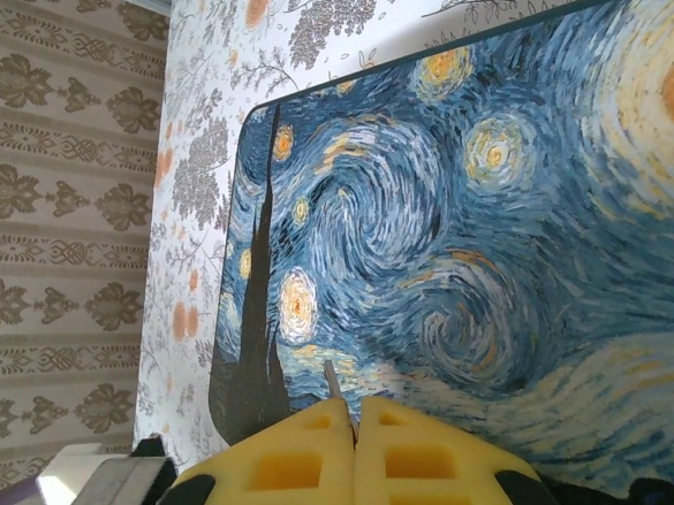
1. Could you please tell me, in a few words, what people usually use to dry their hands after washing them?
A towel
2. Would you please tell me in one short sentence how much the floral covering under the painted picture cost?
I'm sorry, but the photo can't tell me its price.
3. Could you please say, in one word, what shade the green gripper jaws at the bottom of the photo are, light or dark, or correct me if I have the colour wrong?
Yellow
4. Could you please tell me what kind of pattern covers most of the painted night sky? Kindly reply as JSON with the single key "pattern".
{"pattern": "swirls"}
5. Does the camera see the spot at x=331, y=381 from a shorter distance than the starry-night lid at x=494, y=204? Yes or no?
no
